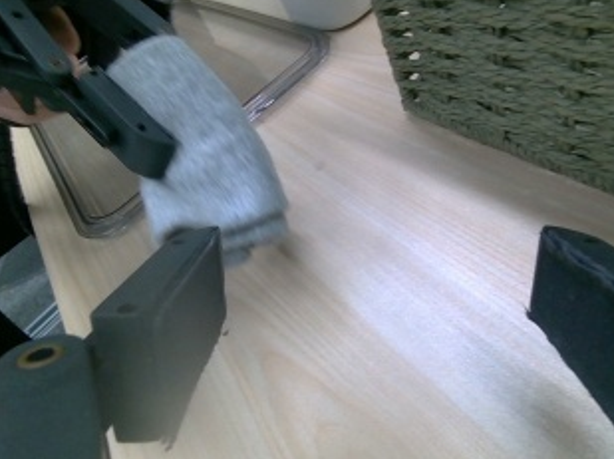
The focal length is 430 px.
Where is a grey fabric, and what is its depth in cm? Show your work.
Location: (219, 189)
Endpoints: (165, 36), (233, 262)
Apparent size = √((233 - 165)² + (262 - 36)²) = 236 px
Real size ≈ 8.7 cm
Distance = focal length × real size / apparent size = 430 × 8.7 / 236 = 15.9 cm
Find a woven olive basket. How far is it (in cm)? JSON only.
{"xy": [597, 78], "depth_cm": 12.9}
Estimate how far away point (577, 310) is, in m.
0.081
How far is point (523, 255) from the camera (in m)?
0.154
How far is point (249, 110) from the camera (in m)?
0.277
